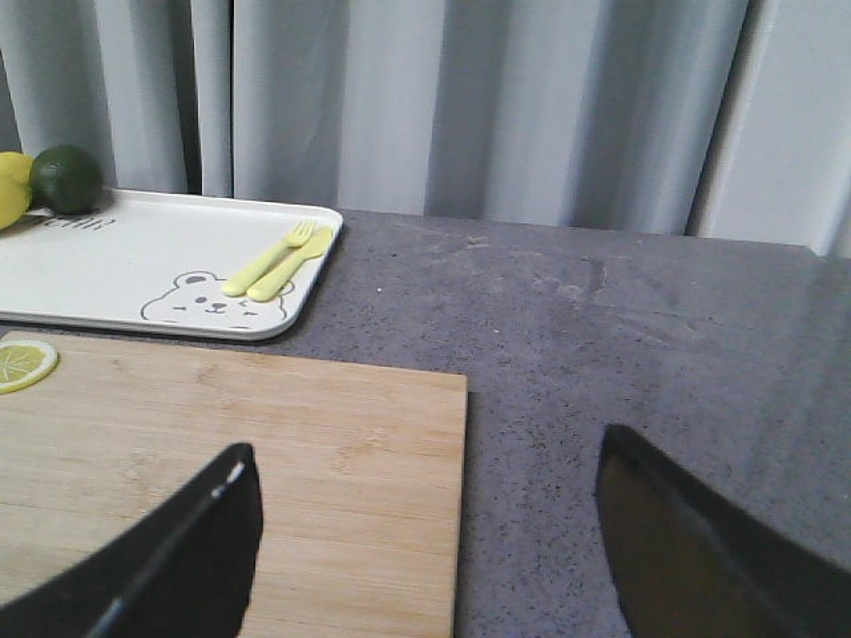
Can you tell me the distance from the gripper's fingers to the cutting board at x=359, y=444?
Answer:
0.275 m.
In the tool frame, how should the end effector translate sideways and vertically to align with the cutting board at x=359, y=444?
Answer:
Left 0.041 m, then down 0.141 m.
